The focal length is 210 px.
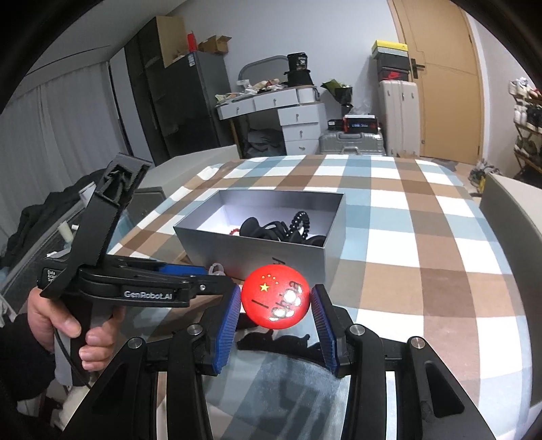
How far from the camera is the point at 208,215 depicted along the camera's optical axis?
0.918ft

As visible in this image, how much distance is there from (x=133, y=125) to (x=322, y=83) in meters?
2.581

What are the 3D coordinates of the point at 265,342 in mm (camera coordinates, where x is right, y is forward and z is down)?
(-10, 157, 89)

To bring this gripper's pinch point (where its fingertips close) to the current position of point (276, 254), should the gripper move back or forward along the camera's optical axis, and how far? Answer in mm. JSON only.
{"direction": "forward", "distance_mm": 47}

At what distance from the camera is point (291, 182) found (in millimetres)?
431

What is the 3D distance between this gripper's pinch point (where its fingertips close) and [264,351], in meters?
0.067

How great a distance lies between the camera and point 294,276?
12.8 centimetres

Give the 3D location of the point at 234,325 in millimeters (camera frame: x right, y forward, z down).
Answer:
(-22, 98, 46)

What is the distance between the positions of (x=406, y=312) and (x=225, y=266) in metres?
0.190

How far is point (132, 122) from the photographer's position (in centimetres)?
215.6

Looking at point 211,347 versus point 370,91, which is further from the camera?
point 370,91

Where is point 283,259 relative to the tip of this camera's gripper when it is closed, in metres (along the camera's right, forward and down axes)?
(0.005, 0.046, -0.016)

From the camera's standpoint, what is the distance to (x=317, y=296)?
0.349ft

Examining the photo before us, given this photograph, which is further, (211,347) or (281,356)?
(281,356)

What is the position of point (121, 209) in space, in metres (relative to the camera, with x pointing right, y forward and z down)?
(-0.106, 0.113, -0.018)

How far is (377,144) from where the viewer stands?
47.50 inches

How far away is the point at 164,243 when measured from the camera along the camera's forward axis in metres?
0.329

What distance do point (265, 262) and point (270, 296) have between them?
7.2 cm

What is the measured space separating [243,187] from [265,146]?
1.652 m

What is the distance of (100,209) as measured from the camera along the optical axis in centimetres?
10.0

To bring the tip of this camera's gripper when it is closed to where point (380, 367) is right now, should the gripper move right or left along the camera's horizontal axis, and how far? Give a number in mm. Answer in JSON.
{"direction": "right", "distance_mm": 33}

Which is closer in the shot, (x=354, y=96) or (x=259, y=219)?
(x=259, y=219)

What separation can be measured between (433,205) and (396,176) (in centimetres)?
12.7

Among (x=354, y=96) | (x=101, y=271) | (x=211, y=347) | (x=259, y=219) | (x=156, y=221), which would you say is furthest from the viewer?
(x=354, y=96)

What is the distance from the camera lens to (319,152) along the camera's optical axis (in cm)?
165.8

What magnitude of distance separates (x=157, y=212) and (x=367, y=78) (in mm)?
2057

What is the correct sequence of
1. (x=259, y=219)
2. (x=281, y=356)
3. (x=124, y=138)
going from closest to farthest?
(x=281, y=356) < (x=259, y=219) < (x=124, y=138)
